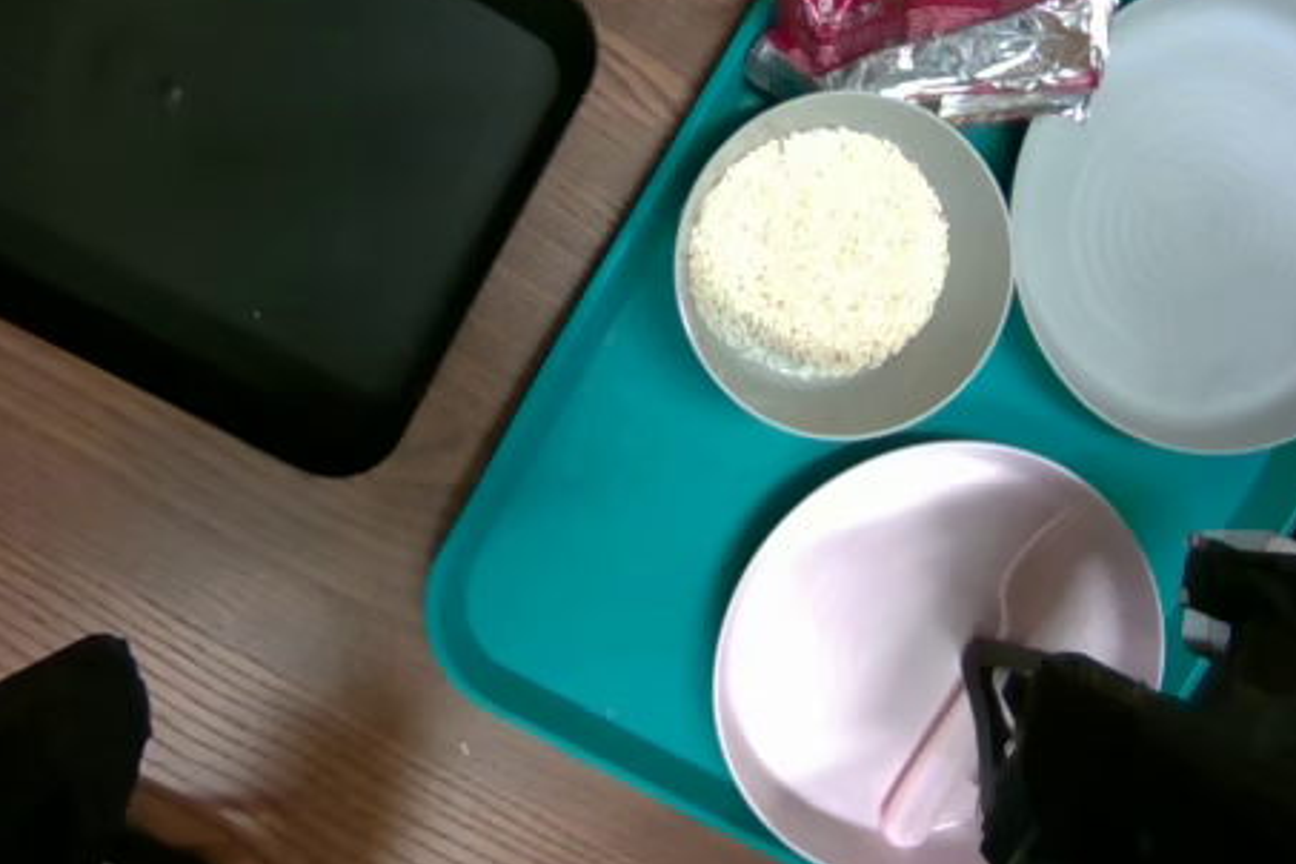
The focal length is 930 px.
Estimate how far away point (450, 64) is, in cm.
34.7
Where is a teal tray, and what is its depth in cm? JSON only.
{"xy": [636, 490], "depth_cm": 37.0}
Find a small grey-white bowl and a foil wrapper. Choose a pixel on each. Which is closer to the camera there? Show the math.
Small grey-white bowl: pixel (859, 404), depth ≈ 35.5 cm
Foil wrapper: pixel (1014, 70), depth ≈ 32.2 cm
Compare the depths: 32.2 < 35.5
Answer: foil wrapper
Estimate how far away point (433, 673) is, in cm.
37.4
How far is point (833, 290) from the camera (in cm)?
35.6
